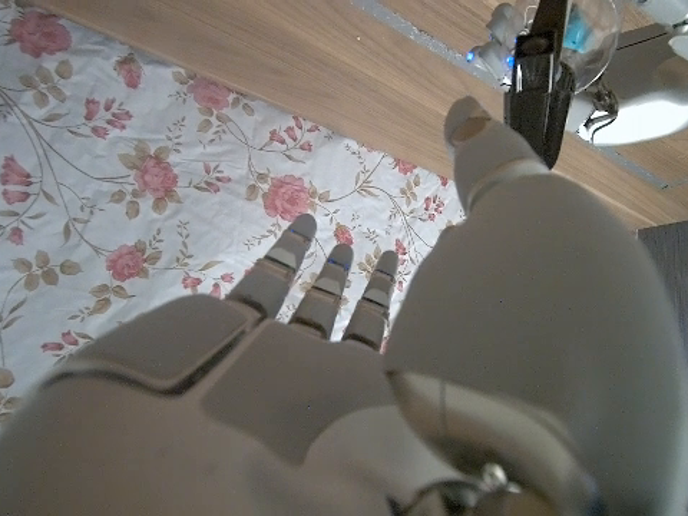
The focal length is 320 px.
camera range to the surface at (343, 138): 63.2 cm
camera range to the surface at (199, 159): 55.2 cm
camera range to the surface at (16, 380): 45.2 cm
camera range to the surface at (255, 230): 56.5 cm
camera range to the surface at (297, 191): 59.4 cm
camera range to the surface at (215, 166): 55.8 cm
